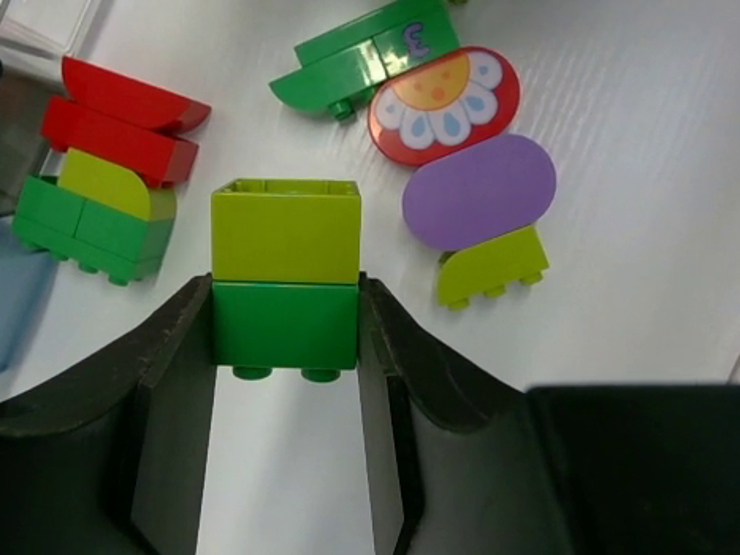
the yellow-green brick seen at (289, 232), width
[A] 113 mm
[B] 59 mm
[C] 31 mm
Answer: C
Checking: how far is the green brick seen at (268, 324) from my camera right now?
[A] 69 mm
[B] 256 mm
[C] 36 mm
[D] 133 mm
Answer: D
